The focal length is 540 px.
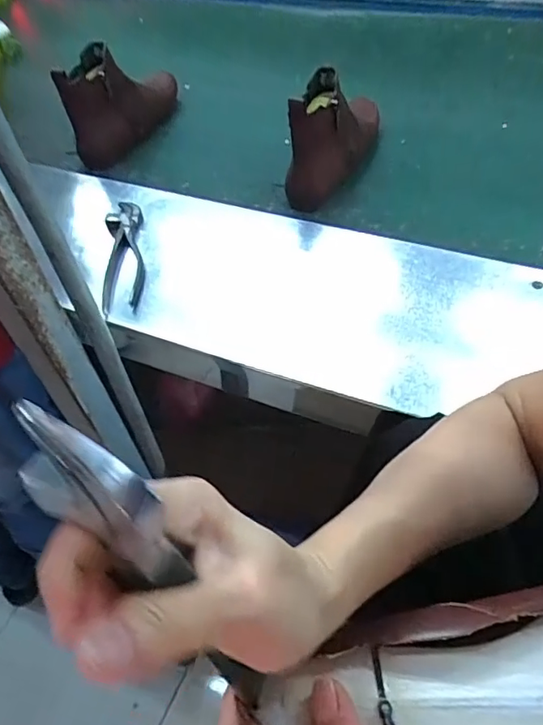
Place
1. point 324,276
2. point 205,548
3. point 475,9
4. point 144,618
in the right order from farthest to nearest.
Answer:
point 475,9, point 324,276, point 205,548, point 144,618

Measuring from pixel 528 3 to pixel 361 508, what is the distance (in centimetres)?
117.3

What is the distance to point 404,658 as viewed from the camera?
0.257m

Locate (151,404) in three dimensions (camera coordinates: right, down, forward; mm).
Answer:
(-146, 51, 660)

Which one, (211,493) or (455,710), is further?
(455,710)

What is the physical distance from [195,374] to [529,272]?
376mm

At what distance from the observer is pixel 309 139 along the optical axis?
660 millimetres

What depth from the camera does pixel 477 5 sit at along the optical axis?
1.030m

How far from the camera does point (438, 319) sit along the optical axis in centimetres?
56.3

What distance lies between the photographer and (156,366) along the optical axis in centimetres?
61.4

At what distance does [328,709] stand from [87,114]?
815 millimetres

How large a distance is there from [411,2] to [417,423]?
3.094 ft

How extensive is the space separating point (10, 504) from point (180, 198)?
0.524 metres

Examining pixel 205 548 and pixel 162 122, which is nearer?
pixel 205 548

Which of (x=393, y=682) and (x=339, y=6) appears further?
(x=339, y=6)

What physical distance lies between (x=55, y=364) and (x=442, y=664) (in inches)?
11.87

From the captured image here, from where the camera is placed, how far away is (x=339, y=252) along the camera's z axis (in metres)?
0.679

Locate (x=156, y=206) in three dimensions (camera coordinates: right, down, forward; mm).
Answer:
(-156, -210, 726)

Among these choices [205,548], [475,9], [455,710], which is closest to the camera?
[205,548]

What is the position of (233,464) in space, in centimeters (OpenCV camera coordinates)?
(-4.9, 13.0, 68.6)

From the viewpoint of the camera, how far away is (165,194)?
28.08 inches

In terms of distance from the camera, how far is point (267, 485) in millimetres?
688

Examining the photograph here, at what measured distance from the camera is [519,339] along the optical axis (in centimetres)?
55.4
